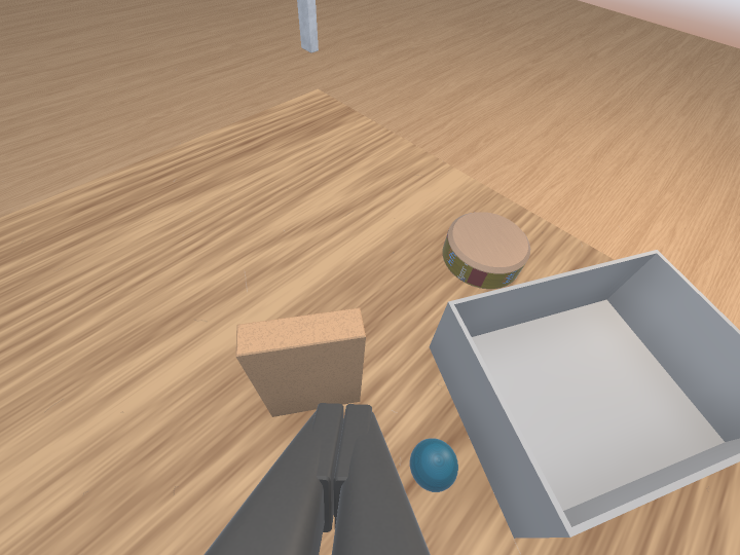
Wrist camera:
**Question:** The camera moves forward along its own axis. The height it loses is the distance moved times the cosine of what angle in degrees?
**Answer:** 37

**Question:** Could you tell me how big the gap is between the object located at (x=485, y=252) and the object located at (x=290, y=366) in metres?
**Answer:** 0.150

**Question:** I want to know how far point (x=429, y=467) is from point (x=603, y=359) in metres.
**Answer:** 0.201

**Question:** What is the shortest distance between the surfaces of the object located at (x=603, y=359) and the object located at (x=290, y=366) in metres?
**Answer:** 0.073

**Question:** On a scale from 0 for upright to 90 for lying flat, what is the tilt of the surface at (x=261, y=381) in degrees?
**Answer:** 0

